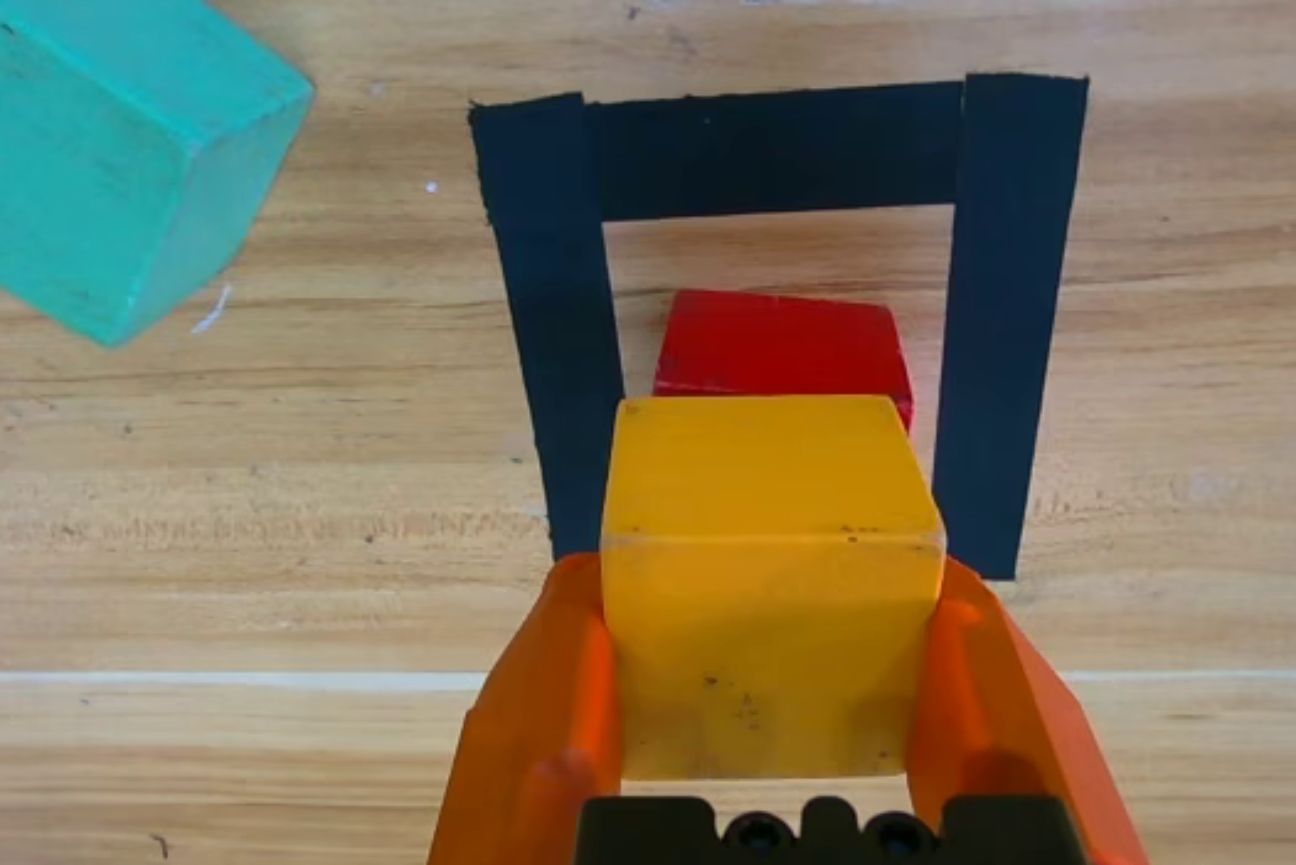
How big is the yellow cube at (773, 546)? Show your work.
True span ≈ 5.3 cm
Endpoints: (773, 397), (773, 775)
Apparent span = 775 − 397 = 378 px
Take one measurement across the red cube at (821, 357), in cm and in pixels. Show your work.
True span ≈ 4.1 cm
Endpoints: (666, 336), (905, 369)
Apparent span = √((905 − 666)² + (369 − 336)²) = 241 px
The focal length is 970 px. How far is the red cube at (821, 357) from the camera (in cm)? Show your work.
Distance from the camera = focal length × true span ÷ apparent span = 970 × 4.1 ÷ 241 = 16.5 cm
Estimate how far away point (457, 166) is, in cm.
16.8
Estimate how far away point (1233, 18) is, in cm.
14.8
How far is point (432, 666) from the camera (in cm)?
23.8
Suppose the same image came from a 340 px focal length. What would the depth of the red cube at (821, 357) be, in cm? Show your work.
Distance from the camera = focal length × true span ÷ apparent span = 340 × 4.1 ÷ 241 = 5.8 cm
